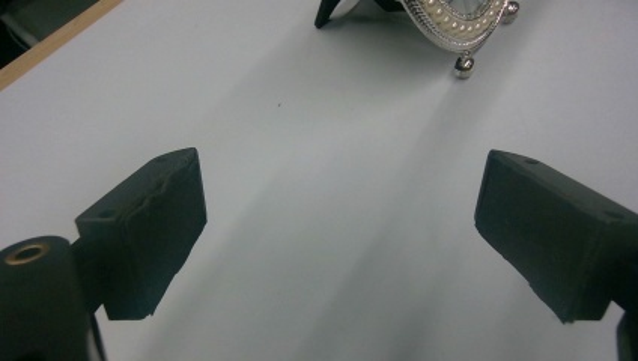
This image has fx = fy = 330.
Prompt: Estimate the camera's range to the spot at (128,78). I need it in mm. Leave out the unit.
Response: 264

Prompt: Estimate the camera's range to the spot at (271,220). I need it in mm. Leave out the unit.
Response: 166

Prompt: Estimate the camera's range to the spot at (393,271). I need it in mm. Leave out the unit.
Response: 140

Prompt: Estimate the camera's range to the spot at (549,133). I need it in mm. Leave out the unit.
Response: 159

